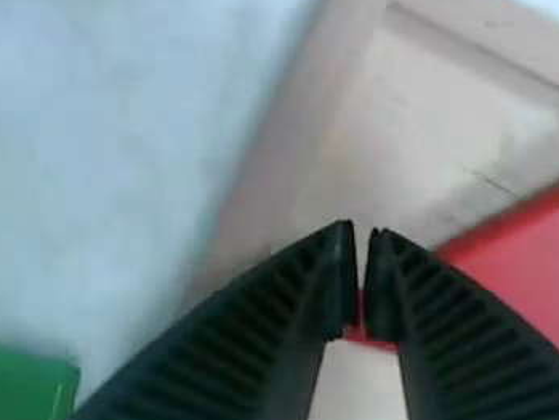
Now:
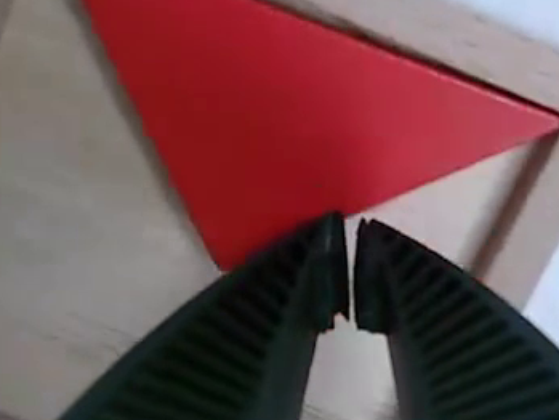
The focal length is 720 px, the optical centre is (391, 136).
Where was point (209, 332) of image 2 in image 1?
on the gripper
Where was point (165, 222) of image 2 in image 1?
hidden
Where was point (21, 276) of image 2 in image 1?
hidden
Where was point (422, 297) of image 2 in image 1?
on the gripper
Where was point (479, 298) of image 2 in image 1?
on the gripper
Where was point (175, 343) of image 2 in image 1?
on the gripper
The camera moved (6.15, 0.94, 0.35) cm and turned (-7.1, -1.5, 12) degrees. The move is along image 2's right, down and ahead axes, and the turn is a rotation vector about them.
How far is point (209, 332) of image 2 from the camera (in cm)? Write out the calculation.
In image 1: it moves with the camera, so can't triangulate
Depth by eye ≈ 9.8 cm
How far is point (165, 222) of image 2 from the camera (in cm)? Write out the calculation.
In image 1: hidden, so can't triangulate
Depth by eye ≈ 14.1 cm
